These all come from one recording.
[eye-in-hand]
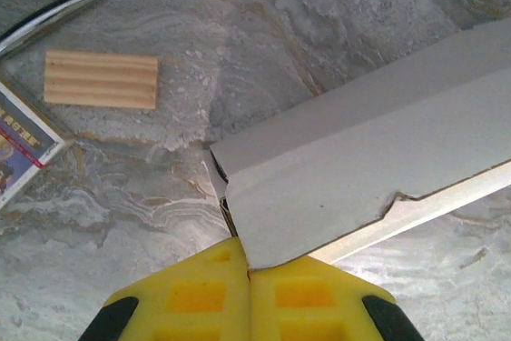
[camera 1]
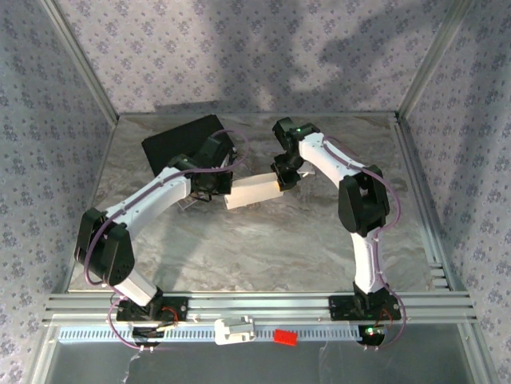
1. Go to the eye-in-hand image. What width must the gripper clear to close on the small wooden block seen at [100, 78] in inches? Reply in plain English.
roughly 1.1 inches
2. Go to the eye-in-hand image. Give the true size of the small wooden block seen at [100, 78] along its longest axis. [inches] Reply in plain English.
Somewhere around 2.4 inches.
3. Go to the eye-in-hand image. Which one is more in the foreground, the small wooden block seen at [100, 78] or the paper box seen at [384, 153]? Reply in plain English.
That's the paper box.
